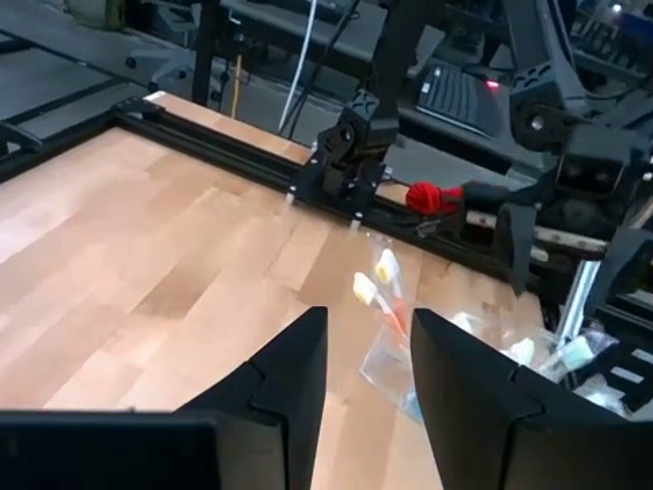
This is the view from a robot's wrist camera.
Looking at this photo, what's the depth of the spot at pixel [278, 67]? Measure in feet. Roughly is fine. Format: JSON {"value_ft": 10}
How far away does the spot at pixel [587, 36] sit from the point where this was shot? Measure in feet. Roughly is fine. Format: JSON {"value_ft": 10}
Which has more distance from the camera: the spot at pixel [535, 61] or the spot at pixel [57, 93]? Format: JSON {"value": "spot at pixel [57, 93]"}
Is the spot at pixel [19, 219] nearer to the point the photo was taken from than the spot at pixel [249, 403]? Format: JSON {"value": false}
